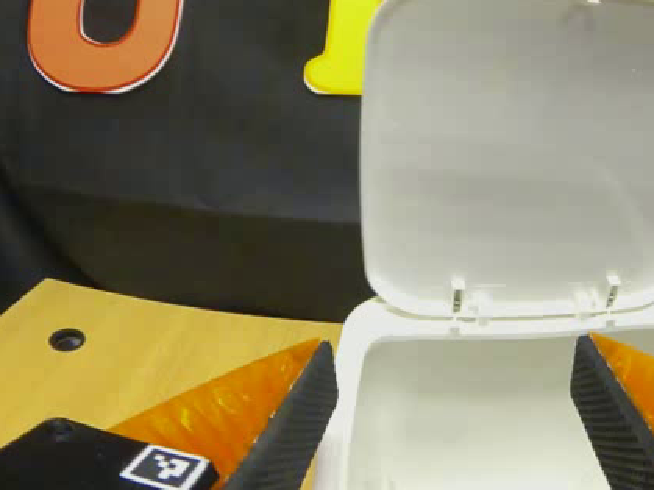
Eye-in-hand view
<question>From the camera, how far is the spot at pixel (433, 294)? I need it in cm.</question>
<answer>That's 26.0 cm.</answer>
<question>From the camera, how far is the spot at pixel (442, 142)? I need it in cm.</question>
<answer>That's 20.7 cm.</answer>
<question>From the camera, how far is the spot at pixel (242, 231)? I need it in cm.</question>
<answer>That's 63.2 cm.</answer>
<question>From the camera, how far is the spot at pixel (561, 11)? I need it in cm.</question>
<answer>That's 16.0 cm.</answer>
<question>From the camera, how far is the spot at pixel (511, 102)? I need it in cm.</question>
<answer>That's 19.0 cm.</answer>
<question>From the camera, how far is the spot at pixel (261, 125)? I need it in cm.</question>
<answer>That's 56.3 cm.</answer>
